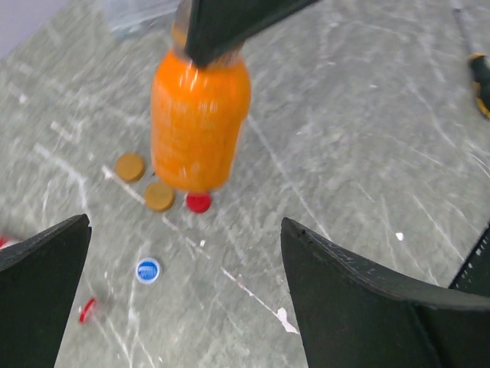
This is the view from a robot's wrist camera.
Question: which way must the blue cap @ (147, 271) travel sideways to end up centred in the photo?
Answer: right

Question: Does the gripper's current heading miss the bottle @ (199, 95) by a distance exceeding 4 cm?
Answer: nope

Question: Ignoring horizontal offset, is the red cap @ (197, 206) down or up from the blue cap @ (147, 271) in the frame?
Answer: up

